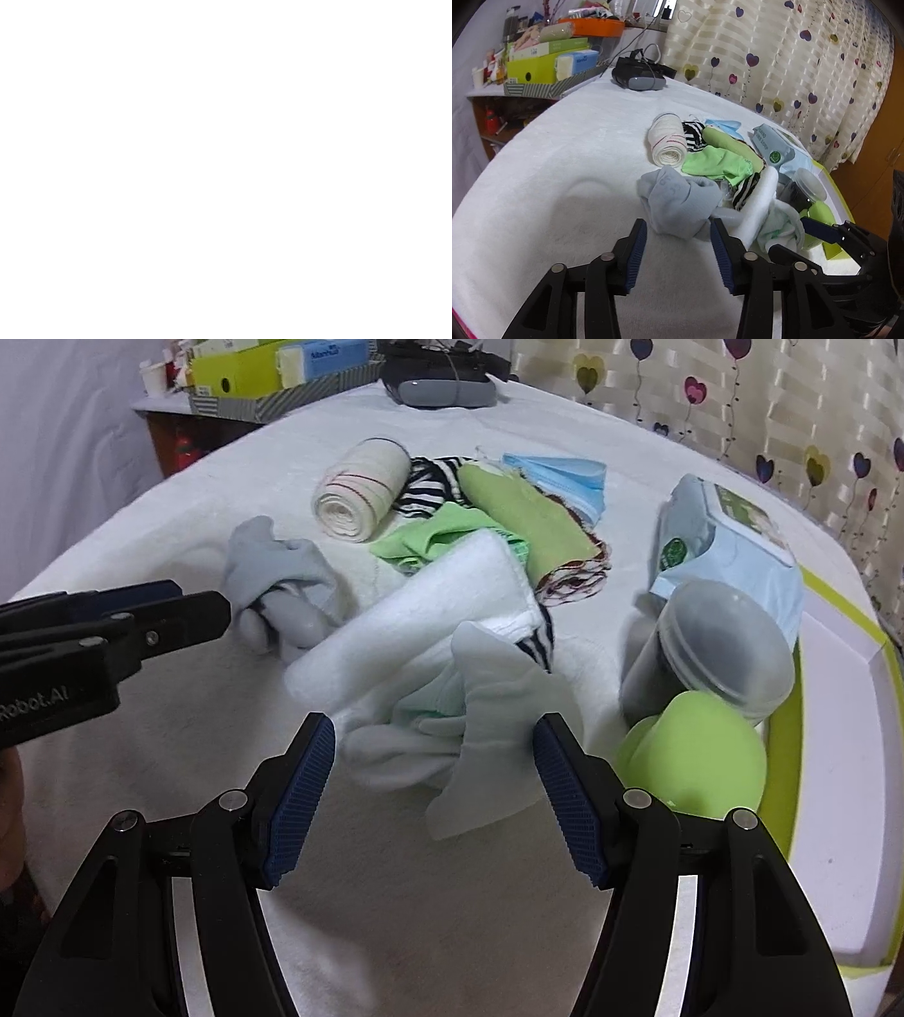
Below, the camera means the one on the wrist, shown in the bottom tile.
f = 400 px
Operator: How far should the jaws open to grab the rolled cream towel at (360, 493)? (in cm) A rough figure will do.
Robot: 5
Operator: Not the pixel distance, the real one: how far is the jar at (710, 646) from the white folded towel at (434, 609)? (in cm) A rough figure will do.
Robot: 11
Operator: Where along the depth axis is the wipes pack at (723, 544), counting from the camera? (in cm) A rough figure will do.
Robot: 16
